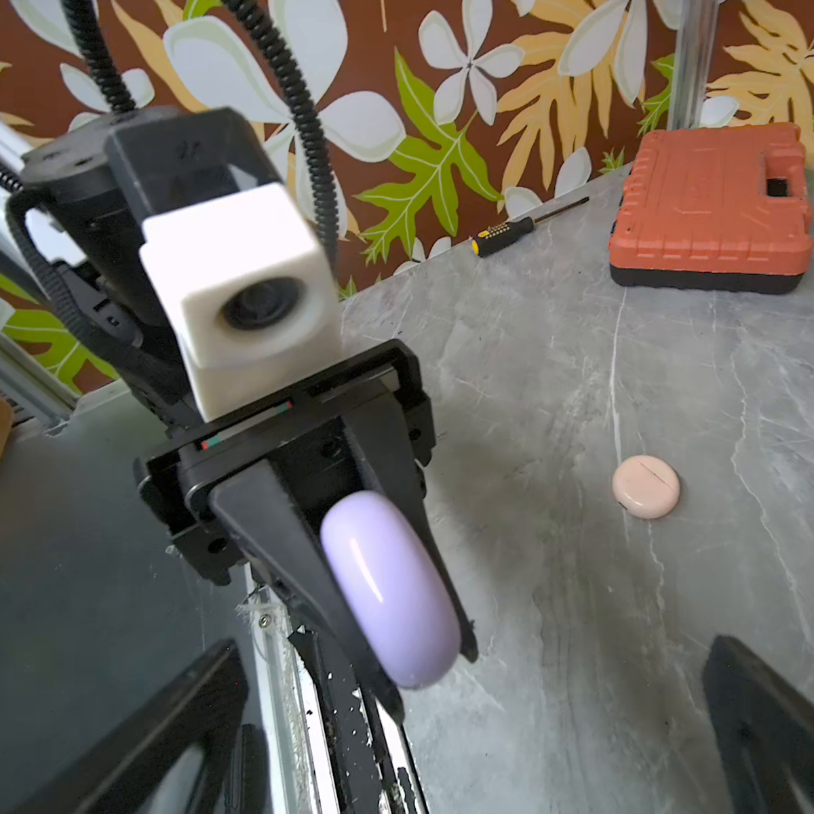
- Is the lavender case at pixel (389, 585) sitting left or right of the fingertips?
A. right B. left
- B
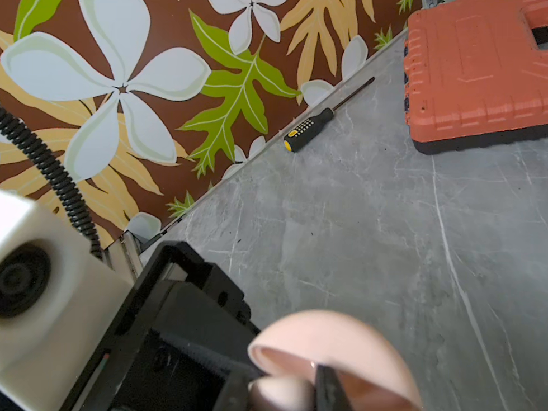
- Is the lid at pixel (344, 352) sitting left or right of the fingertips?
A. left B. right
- B
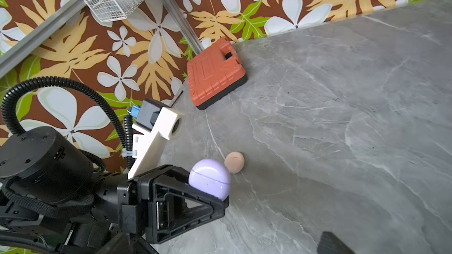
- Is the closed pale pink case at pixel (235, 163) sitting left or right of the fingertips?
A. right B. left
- A
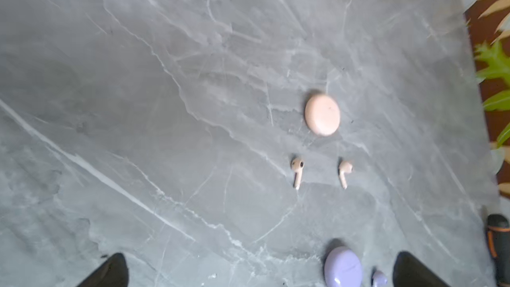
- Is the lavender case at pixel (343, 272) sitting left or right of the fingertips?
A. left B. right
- B
